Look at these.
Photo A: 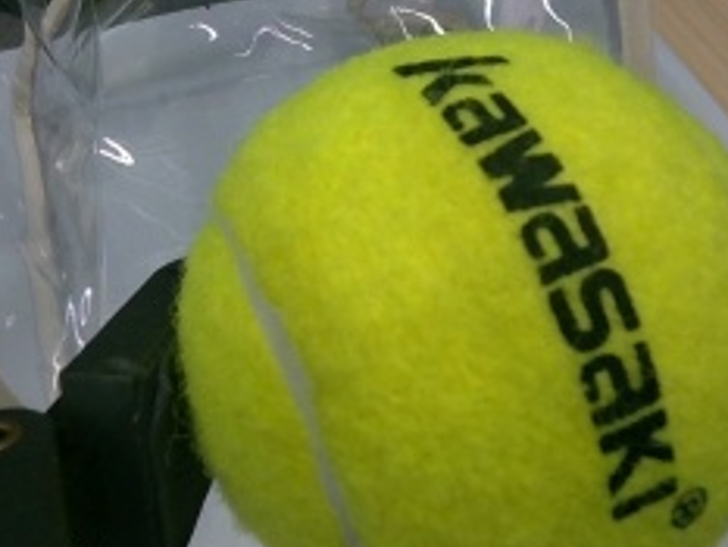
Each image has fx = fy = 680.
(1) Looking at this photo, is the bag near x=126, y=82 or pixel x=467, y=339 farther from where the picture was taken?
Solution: bag near x=126, y=82
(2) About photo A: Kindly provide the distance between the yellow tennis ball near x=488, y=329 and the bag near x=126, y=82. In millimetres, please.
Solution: 356
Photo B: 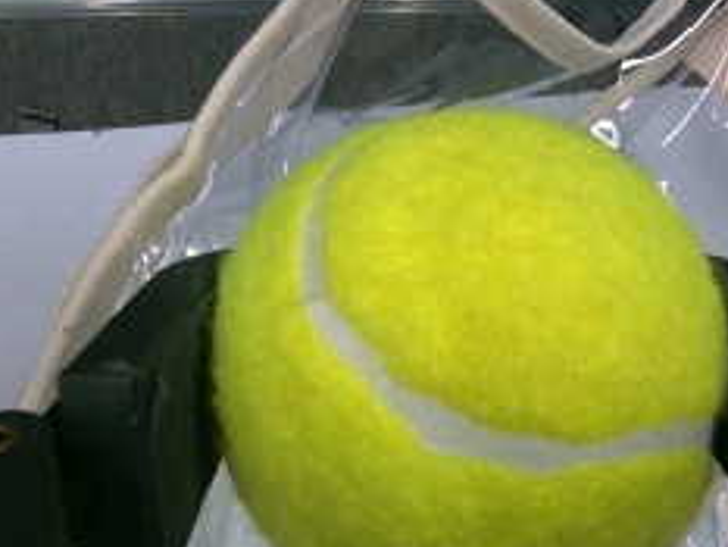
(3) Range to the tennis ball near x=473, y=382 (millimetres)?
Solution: 66
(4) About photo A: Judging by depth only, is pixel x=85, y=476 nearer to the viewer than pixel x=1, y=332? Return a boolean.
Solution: True
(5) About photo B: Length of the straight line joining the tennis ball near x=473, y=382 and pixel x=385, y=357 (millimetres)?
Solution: 9
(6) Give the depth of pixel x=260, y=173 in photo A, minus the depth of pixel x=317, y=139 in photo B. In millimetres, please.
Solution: -276
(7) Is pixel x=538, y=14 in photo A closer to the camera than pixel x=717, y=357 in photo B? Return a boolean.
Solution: False
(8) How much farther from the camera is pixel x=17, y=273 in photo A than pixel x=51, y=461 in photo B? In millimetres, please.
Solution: 247
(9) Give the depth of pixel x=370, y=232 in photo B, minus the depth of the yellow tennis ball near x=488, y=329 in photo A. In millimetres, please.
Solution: 21
